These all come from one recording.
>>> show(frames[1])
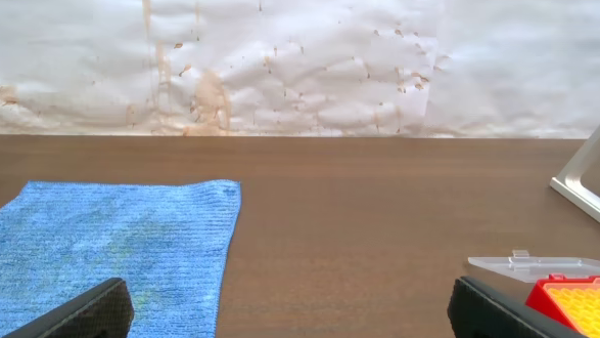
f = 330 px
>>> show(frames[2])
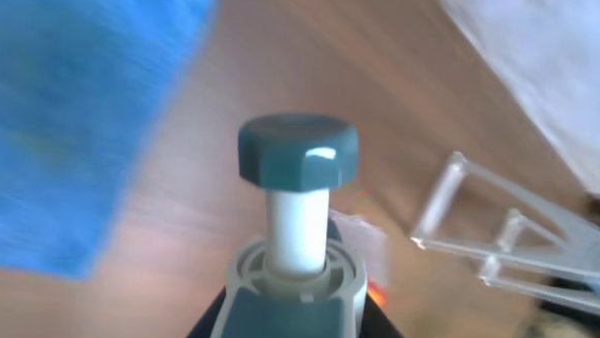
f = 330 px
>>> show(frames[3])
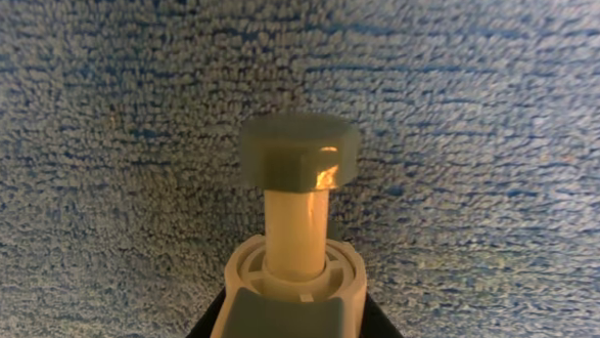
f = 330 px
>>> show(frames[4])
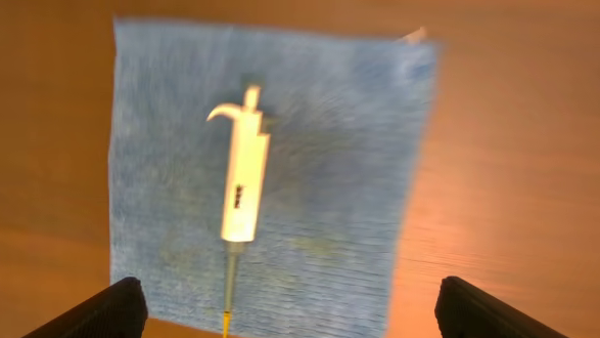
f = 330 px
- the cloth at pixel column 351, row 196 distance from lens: 12.4 inches.
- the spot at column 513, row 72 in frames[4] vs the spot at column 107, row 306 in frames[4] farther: The spot at column 513, row 72 in frames[4].
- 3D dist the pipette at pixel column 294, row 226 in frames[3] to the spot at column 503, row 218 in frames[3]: 2.3 inches.
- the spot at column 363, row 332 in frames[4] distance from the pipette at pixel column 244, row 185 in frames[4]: 7.6 inches.
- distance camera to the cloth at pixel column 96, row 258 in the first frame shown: 12.8 inches.
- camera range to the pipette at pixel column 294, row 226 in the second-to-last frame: 2.6 inches.
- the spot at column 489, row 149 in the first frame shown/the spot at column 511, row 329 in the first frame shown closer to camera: The spot at column 511, row 329 in the first frame shown.
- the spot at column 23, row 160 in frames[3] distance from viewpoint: 3.3 inches.
